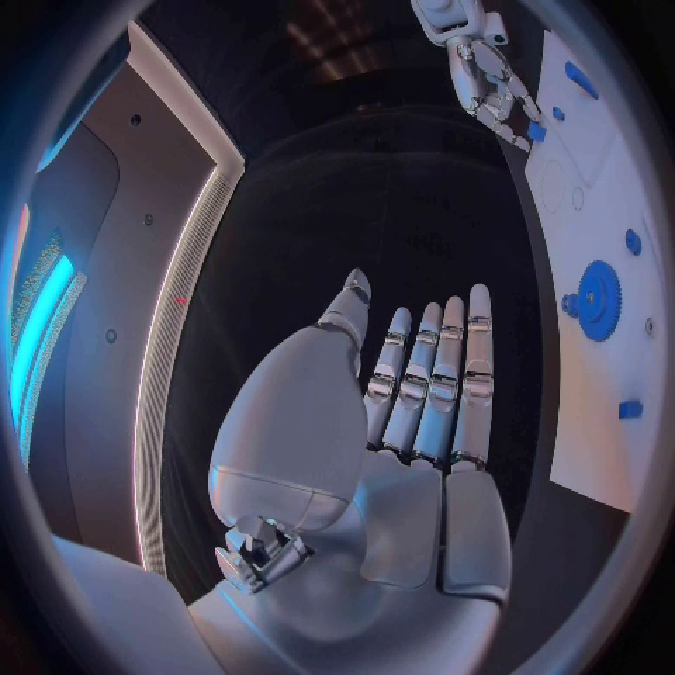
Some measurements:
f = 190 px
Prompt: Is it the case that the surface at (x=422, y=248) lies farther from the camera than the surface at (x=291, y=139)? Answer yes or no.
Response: no

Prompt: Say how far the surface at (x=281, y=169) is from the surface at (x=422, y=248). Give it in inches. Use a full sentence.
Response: The segment joining the surface at (x=281, y=169) and the surface at (x=422, y=248) has a length of 34 inches.

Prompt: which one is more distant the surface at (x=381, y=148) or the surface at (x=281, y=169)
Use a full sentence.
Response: Comparing how far the surface at (x=381, y=148) and the surface at (x=281, y=169) are from the camera, the farther is the surface at (x=281, y=169).

